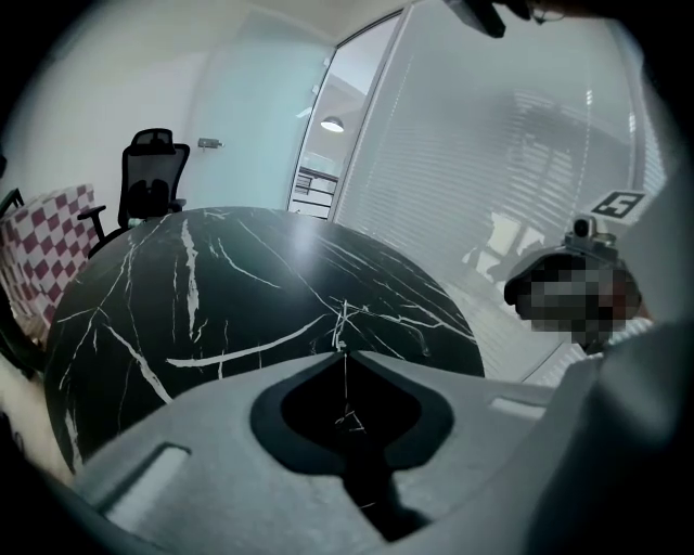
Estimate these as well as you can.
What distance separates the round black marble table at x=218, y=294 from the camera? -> 174 millimetres
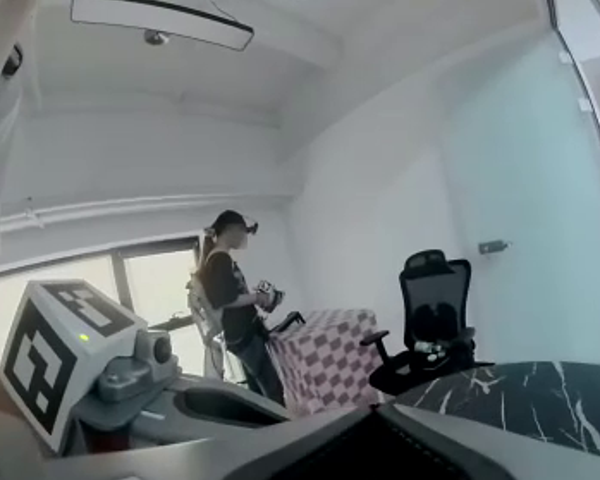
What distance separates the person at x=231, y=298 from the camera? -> 1608 millimetres
